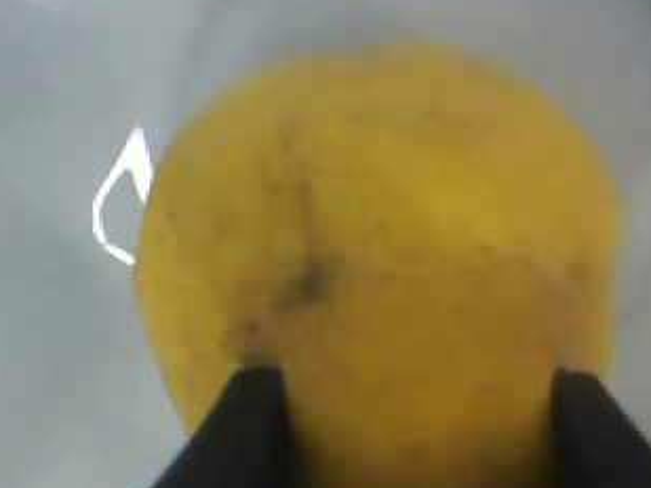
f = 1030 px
Give me the depth of the pear @ (380,308). Measure in metres. Digits only. Answer: 0.106
Taking the surface at (270,333) as the closer one, how much farther is the surface at (630,156) (metres)? Digits only. Answer: 0.060
How far do you reckon the pear @ (380,308) is from the surface at (630,156) (metres)? Digits only. Answer: 0.083
Now determine: the surface at (300,146) or the surface at (255,446), which is farther from the camera? Answer: surface at (300,146)
From this vantage point, how far off is the surface at (479,415) (metres)? Digits only. Answer: 0.101
Say the depth of the surface at (283,314). Measure in metres. Digits only. Answer: 0.112
How far is the surface at (635,465) from where the picture was taken (metres)? Digits only. Answer: 0.095
